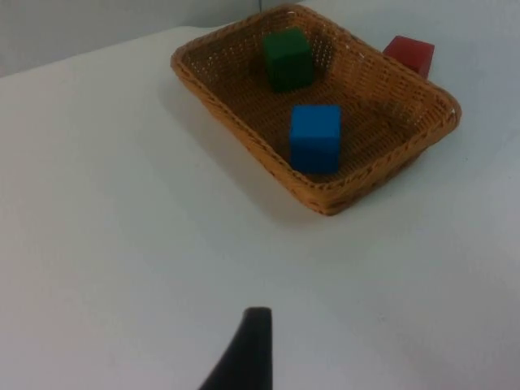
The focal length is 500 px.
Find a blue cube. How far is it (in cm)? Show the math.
Position in the image: (316, 136)
Endpoints: (315, 105), (315, 174)
Size in the image = 174 - 105 = 69 px
True size ≈ 7.0 cm
Depth = focal length · true size / size in the image = 500 · 7.0 / 69 = 50.7 cm
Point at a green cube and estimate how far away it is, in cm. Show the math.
Position in the image: (288, 59)
Endpoints: (282, 30), (296, 89)
Size in the image = √((296 - 282)² + (89 - 30)²) = 61 px
True size ≈ 7.0 cm
Depth = focal length · true size / size in the image = 500 · 7.0 / 61 = 57.4 cm
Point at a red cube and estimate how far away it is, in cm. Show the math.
Position in the image: (410, 54)
Endpoints: (393, 40), (431, 63)
Size in the image = √((431 - 393)² + (63 - 40)²) = 44 px
True size ≈ 5.2 cm
Depth = focal length · true size / size in the image = 500 · 5.2 / 44 = 59.1 cm
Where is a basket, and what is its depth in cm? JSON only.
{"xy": [231, 122], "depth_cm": 50.0}
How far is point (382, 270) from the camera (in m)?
0.453
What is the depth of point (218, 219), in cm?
50.3
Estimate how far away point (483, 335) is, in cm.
40.9
